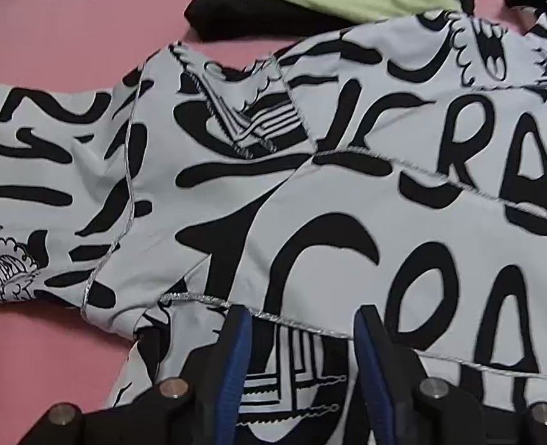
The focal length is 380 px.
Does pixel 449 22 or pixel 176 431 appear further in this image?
pixel 449 22

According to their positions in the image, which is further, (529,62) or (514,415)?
(529,62)

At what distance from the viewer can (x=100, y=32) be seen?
0.379 m

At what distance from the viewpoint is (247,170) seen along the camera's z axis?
0.701ft

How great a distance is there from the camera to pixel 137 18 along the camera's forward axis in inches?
15.18

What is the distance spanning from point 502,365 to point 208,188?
182 millimetres

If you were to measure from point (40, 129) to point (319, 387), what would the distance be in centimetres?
27.1

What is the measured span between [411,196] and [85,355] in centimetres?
19.7

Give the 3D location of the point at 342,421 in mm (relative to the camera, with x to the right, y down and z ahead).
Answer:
(30, 91, 155)

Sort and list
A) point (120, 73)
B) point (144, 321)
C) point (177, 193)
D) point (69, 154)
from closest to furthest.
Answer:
point (144, 321), point (177, 193), point (69, 154), point (120, 73)

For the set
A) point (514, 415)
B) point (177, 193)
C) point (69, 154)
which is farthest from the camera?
point (69, 154)

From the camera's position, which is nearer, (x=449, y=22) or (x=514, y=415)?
(x=514, y=415)

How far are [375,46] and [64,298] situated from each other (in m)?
0.270

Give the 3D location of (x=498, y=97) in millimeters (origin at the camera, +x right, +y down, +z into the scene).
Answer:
(162, -91, 230)

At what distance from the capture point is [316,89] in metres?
0.254

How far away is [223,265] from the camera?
0.607ft

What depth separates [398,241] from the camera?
19.1 cm

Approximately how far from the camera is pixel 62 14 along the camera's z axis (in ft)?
1.424

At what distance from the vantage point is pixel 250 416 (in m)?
0.160

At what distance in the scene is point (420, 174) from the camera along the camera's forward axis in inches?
8.17

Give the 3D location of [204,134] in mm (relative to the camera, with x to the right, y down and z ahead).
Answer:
(-42, -53, 225)

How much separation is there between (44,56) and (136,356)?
397 millimetres

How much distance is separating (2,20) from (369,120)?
0.673 metres
